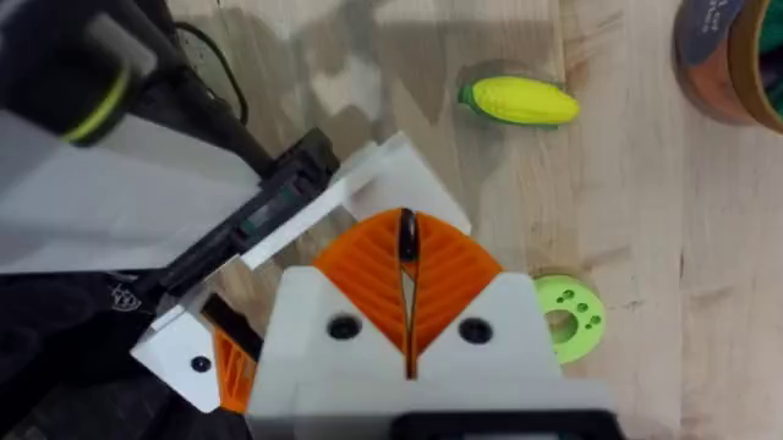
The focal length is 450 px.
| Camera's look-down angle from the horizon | 69 deg |
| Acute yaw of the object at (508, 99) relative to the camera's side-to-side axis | 6 deg |
